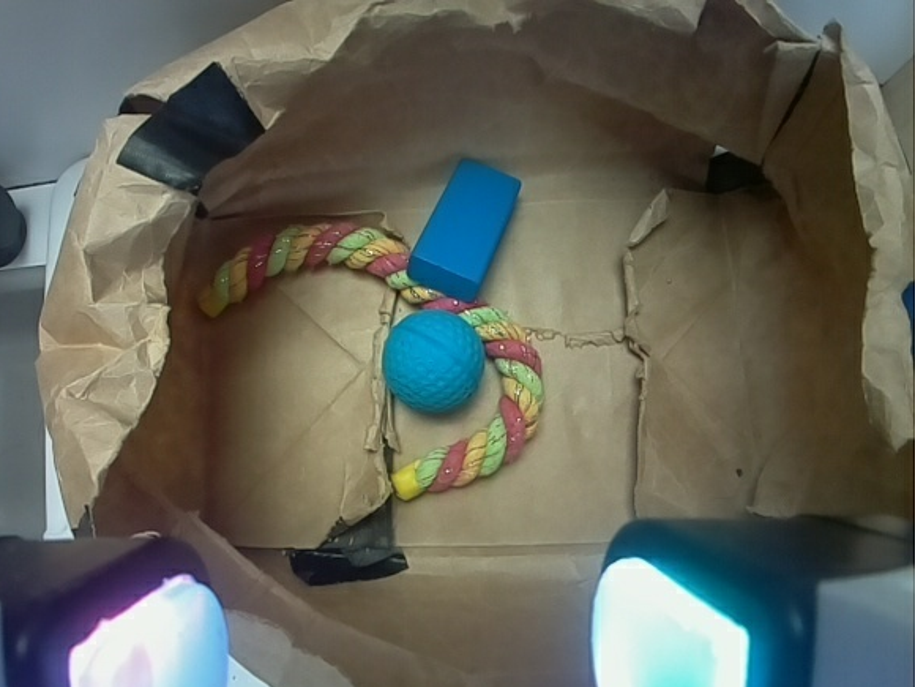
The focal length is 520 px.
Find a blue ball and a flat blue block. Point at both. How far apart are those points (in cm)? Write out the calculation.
Blue ball: pixel (434, 360), depth ≈ 19.1 cm
Flat blue block: pixel (463, 229), depth ≈ 21.1 cm
Gap in the image plane ≈ 5.6 cm
Depth gap = 21.1 − 19.1 = 2.0 cm
Distance = √(gap in the image plane² + depth gap²) = √(5.6² + 2.0²) = 5.9 cm
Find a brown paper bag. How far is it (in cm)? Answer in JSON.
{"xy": [303, 458], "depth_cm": 23.0}
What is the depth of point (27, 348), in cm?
32.3
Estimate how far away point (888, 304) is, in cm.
11.7
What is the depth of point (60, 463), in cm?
12.3
